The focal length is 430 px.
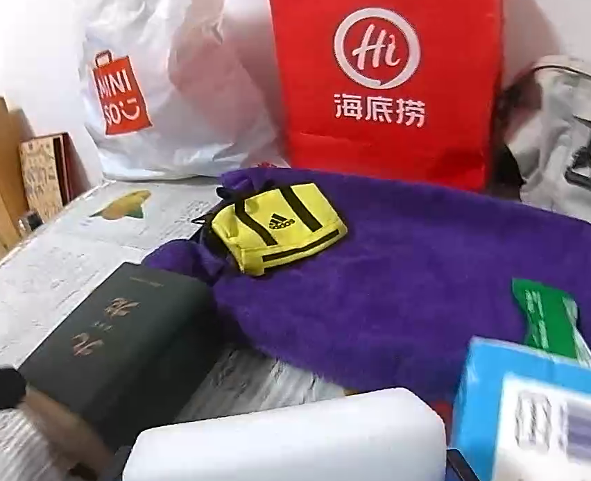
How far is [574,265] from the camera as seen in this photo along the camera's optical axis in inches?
12.31

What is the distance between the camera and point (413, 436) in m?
0.09

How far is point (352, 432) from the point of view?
93 millimetres

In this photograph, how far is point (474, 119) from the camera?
0.38 m

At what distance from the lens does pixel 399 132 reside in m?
0.43

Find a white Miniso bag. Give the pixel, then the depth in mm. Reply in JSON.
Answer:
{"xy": [157, 63], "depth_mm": 406}

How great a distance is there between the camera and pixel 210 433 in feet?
0.32

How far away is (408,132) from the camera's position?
1.382 ft

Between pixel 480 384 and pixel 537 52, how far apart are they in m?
0.44

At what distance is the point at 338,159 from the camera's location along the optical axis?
1.572ft

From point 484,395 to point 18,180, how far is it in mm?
1026

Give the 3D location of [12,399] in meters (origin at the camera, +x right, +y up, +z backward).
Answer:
(-0.120, -0.059, -0.141)

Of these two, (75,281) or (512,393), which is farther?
(75,281)

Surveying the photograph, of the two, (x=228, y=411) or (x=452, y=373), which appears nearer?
(x=452, y=373)

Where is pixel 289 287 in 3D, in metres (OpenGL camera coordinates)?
(-0.004, -0.036, -0.323)

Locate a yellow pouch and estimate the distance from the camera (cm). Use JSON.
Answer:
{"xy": [275, 230], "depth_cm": 36.5}

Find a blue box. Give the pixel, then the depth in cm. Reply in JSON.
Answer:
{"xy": [552, 445], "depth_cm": 14.3}

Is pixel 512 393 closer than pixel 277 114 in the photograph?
Yes

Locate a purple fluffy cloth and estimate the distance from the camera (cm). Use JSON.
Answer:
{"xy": [420, 285], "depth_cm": 31.8}

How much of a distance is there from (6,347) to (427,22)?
18.69 inches

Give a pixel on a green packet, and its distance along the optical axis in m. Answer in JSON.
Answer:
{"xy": [552, 313], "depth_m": 0.268}

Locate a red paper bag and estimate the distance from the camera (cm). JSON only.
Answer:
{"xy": [386, 63], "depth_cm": 39.4}

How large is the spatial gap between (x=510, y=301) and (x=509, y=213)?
103 mm
